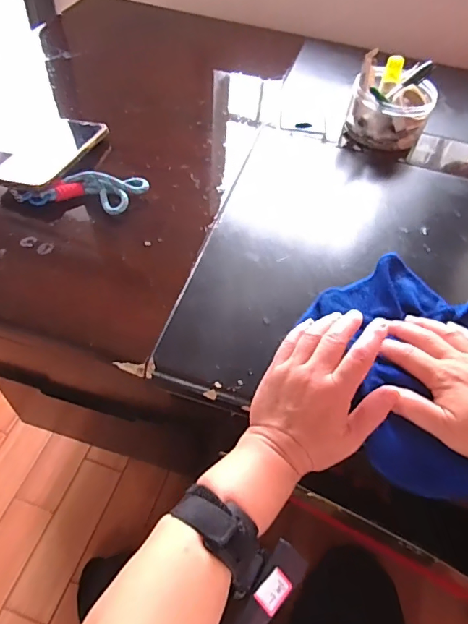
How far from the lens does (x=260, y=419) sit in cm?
39.3

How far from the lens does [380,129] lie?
656 millimetres

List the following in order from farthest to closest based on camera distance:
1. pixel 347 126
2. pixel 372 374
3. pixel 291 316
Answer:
pixel 347 126 > pixel 291 316 > pixel 372 374

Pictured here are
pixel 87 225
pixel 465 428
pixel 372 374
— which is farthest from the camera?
pixel 87 225

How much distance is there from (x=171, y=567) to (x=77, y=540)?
822 millimetres

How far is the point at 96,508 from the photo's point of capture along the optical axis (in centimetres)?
102.9

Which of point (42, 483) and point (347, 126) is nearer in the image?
point (347, 126)

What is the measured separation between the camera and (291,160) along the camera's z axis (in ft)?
2.542

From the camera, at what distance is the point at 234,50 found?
0.963 meters

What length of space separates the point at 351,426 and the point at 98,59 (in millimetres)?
1005

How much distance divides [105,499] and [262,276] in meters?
0.781

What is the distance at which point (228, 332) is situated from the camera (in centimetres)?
45.6

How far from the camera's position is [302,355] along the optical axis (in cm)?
38.7

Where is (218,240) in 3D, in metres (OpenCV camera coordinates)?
(-0.019, -0.084, 0.529)

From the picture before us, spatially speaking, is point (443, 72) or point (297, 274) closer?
point (297, 274)

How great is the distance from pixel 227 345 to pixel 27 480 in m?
0.848

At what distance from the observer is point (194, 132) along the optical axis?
107.3cm

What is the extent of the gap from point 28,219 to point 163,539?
15.43 inches

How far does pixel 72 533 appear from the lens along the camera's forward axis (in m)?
0.997

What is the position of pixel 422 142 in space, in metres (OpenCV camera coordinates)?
(0.299, -0.271, 0.722)

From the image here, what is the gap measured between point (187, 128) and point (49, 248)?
67.7 cm

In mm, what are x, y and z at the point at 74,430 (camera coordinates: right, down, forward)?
(-370, 275, 1055)

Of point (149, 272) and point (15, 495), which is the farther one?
point (15, 495)
